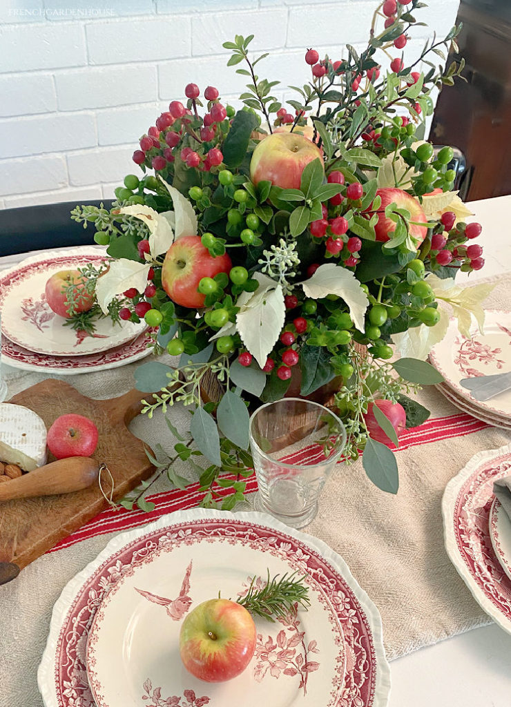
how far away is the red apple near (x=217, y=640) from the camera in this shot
75 centimetres or so.
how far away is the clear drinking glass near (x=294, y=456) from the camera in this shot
Its depth is about 96 centimetres.
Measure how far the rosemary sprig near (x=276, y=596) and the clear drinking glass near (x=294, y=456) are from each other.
Roughly 18 centimetres in a straight line.
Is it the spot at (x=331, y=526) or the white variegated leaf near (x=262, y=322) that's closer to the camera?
It looks like the white variegated leaf near (x=262, y=322) is nearer.
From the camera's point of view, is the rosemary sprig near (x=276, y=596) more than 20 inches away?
Yep
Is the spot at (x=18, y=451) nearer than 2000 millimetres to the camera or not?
Yep
